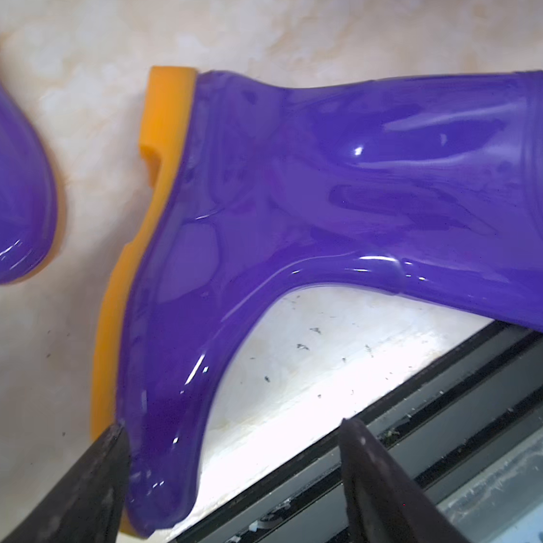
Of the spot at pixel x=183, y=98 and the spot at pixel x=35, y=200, the spot at pixel x=35, y=200 is lower.
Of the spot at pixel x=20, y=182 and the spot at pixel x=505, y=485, the spot at pixel x=505, y=485 is lower.
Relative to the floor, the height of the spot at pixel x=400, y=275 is 0.022 m.
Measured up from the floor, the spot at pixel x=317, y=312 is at 0.000 m.
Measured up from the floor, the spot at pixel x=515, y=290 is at 0.022 m.
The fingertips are 0.120 m off the floor.
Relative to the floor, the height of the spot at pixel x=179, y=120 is 0.059 m.
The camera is 0.222 m above the floor.
